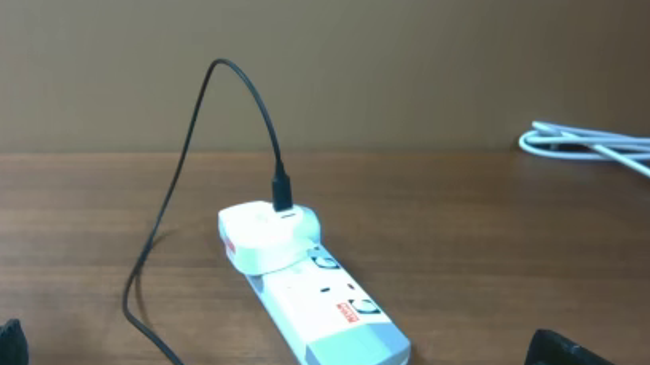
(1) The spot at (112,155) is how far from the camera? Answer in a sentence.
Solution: Relative to the camera, the spot at (112,155) sits at a depth of 24 in.
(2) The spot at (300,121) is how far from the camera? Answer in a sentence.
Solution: Relative to the camera, the spot at (300,121) sits at a depth of 25 in.
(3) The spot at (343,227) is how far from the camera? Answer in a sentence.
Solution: Relative to the camera, the spot at (343,227) sits at a depth of 19 in.
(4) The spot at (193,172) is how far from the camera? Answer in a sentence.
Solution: Relative to the camera, the spot at (193,172) sits at a depth of 23 in.
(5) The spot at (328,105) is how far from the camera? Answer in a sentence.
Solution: Relative to the camera, the spot at (328,105) sits at a depth of 25 in.
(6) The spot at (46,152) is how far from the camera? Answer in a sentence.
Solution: Relative to the camera, the spot at (46,152) sits at a depth of 25 in.
